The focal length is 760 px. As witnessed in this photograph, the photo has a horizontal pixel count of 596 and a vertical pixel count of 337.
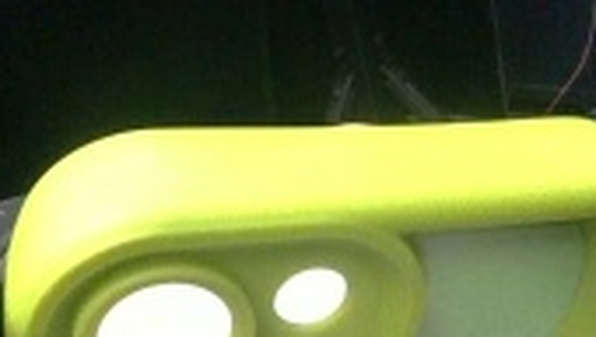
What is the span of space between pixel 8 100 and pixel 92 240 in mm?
1168

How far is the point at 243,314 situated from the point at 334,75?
165.0 cm

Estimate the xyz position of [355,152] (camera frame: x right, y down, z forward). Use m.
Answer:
(0.006, -0.002, 0.078)

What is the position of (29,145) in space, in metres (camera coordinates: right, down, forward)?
(-0.422, -0.035, 1.189)

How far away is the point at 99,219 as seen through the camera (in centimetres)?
6.9

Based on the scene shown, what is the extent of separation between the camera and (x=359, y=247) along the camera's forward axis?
0.242 feet

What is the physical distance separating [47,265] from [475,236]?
4.2cm

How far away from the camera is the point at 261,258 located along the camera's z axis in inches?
2.91

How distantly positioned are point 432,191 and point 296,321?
1.9 cm

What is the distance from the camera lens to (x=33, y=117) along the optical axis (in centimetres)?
118.6

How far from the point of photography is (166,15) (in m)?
1.354

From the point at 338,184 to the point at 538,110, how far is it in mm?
1693

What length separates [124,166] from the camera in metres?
0.075

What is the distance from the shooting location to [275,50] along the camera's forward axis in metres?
1.571

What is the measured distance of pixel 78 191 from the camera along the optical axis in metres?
0.073

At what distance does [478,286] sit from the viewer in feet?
0.264

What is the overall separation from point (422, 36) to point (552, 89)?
30.3 cm

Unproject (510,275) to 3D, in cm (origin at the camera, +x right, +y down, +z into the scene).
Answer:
(2.2, 1.1, 8.1)
